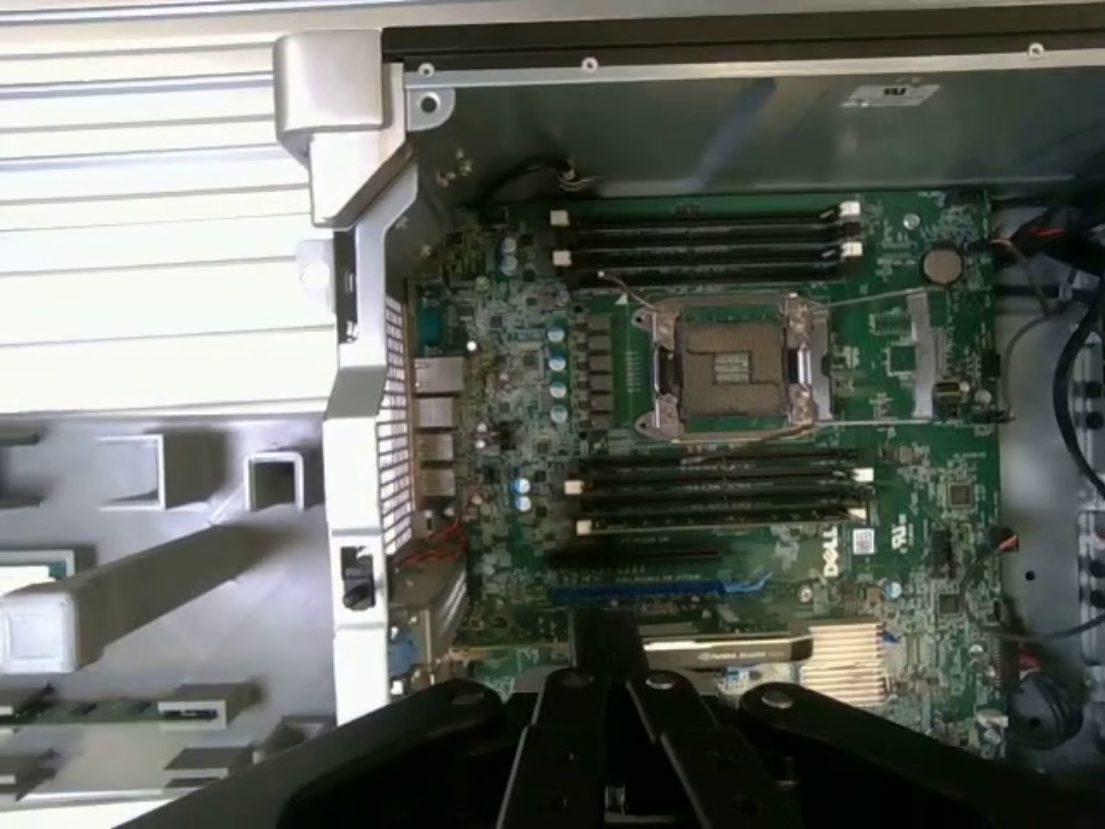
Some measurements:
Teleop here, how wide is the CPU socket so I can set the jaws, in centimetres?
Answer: Roughly 9cm.
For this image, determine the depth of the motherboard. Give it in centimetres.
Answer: Roughly 36cm.
